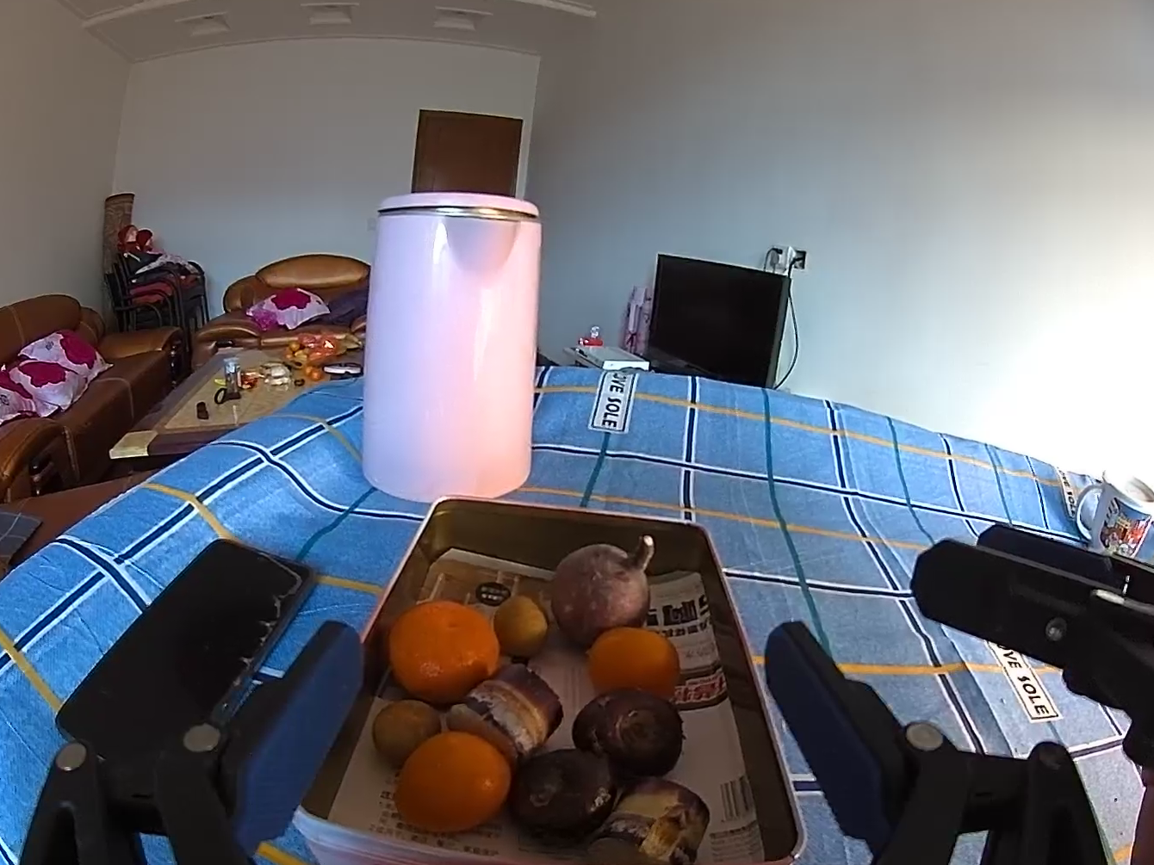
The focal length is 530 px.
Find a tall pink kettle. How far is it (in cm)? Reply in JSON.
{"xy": [454, 274], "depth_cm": 31.1}
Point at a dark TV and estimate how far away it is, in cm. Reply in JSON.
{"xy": [716, 321], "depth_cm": 185.7}
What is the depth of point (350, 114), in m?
3.125
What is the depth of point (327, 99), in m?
2.984
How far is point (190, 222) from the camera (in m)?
2.927
